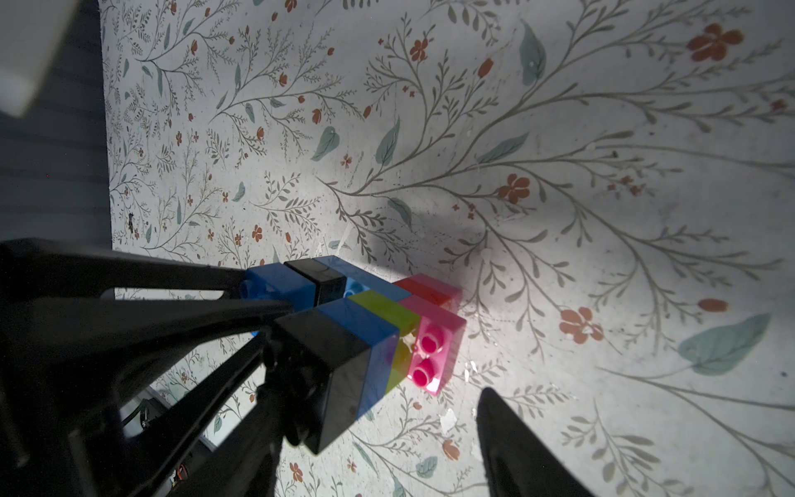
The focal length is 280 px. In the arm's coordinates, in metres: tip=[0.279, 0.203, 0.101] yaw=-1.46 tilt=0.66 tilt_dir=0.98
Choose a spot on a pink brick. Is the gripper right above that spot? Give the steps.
Pink brick: at (434, 343)
Going straight down, the gripper lands at: (427, 360)
Error right in the picture ≈ 0.004 m
Error up in the picture ≈ 0.009 m
Picture right, in the arm's axes = (cos(yaw), sin(yaw)) = (cos(-1.46), sin(-1.46)) = (0.111, -0.994)
Picture up, in the arm's axes = (-sin(yaw), cos(yaw)) = (0.994, 0.111)
Move = error right × picture right + error up × picture up = 0.004 × (0.111, -0.994) + 0.009 × (0.994, 0.111) = (0.009, -0.003) m
Target = tip + move = (0.279, 0.203) + (0.009, -0.003) = (0.288, 0.200) m
Distance to move = √(0.009² + (-0.003)²) = 0.009 m
Lined up (within 0.02 m)? 0.009 < 0.02, so yes
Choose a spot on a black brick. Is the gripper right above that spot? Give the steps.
Black brick: at (323, 343)
Going straight down, the gripper lands at: (427, 360)
Error right in the picture ≈ -0.014 m
Error up in the picture ≈ 0.022 m
Picture right, in the arm's axes = (cos(yaw), sin(yaw)) = (cos(-1.46), sin(-1.46)) = (0.111, -0.994)
Picture up, in the arm's axes = (-sin(yaw), cos(yaw)) = (0.994, 0.111)
Move = error right × picture right + error up × picture up = -0.014 × (0.111, -0.994) + 0.022 × (0.994, 0.111) = (0.020, 0.016) m
Target = tip + move = (0.279, 0.203) + (0.020, 0.016) = (0.299, 0.219) m
Distance to move = √(0.020² + 0.016²) = 0.026 m
Lined up (within 0.02 m)? 0.026 ≥ 0.02, so no
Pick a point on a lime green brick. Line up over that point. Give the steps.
Lime green brick: at (387, 310)
Going straight down, the gripper lands at: (427, 360)
Error right in the picture ≈ -0.015 m
Error up in the picture ≈ 0.022 m
Picture right, in the arm's axes = (cos(yaw), sin(yaw)) = (cos(-1.46), sin(-1.46)) = (0.111, -0.994)
Picture up, in the arm's axes = (-sin(yaw), cos(yaw)) = (0.994, 0.111)
Move = error right × picture right + error up × picture up = -0.015 × (0.111, -0.994) + 0.022 × (0.994, 0.111) = (0.020, 0.017) m
Target = tip + move = (0.279, 0.203) + (0.020, 0.017) = (0.299, 0.220) m
Distance to move = √(0.020² + 0.017²) = 0.026 m
Lined up before moving (within 0.02 m)? 0.026 ≥ 0.02, so no
